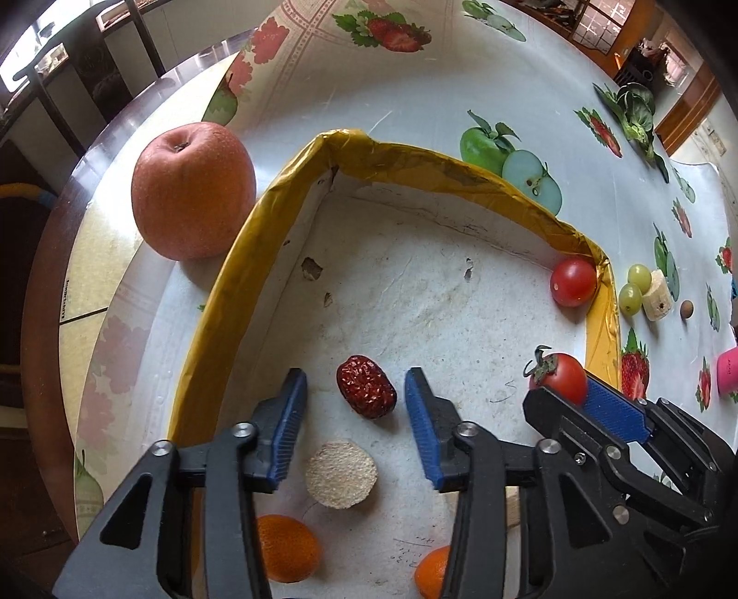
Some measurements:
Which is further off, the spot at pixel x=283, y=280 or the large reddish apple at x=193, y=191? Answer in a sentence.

The spot at pixel x=283, y=280 is farther.

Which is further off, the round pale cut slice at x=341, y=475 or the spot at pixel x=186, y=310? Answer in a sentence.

The spot at pixel x=186, y=310 is farther.

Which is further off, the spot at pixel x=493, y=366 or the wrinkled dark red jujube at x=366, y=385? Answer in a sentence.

The spot at pixel x=493, y=366 is farther.

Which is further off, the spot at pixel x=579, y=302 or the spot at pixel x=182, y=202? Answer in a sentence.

The spot at pixel x=579, y=302 is farther.

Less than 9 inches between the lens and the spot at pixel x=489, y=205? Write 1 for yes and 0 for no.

1

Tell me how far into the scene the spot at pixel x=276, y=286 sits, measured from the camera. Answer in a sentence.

It's about 5.1 inches away.

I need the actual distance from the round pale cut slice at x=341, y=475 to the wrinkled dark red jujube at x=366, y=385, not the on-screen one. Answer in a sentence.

I'd say 1.6 inches.

